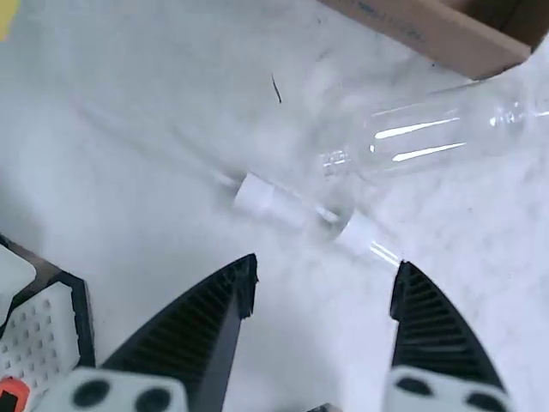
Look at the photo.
Need depth of the uncapped bottle near (446,133) from the camera. [cm] No need to be exact. Leave out the unit.
Answer: 22
Need to know if the point at (192,366) is further from the camera than the box wall near (412,30).
Answer: No
Has the point at (449,106) got more than 50 cm of space between it and the camera?
Answer: No
farther from camera: the point at (75,251) than the point at (484,129)?
Answer: Yes
what is distance of the point at (106,192) to the camera
[cm] No need to be exact. Leave out the unit.
Answer: 25
How much distance separates the camera from the point at (319,76)? [cm] No need to be exact. Leave out the unit.
Answer: 22
Tell me how far it is between the box wall near (412,30) and the point at (192,366). [cm] No need to be exact. Leave out the unit.
Answer: 18
